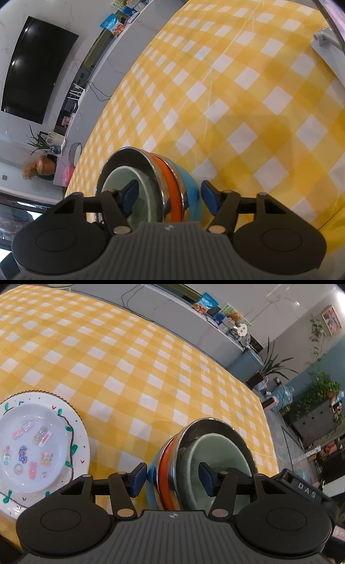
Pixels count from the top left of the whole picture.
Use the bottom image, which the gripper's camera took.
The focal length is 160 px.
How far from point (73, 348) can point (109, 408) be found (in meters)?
0.132

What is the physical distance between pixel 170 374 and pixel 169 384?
0.030m

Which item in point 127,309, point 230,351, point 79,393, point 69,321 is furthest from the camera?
point 230,351

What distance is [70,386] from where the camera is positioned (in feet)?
0.564

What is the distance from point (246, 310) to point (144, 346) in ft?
5.630

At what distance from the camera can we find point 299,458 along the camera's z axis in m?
1.986

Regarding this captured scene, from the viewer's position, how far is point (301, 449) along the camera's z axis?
2.310 meters

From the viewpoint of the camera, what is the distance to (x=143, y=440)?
7.87 inches

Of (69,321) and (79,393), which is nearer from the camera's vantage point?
(79,393)

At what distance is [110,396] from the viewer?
202 mm

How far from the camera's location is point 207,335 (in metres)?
1.394

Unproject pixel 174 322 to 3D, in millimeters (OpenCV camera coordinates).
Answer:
(9, -1016, 1318)

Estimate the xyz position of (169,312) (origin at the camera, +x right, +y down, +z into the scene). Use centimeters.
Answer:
(-4.0, -108.8, 123.6)

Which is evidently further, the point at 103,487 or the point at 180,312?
the point at 180,312

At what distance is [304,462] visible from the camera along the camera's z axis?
6.964 feet

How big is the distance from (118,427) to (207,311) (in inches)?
70.03

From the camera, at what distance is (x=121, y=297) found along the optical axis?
108.3cm
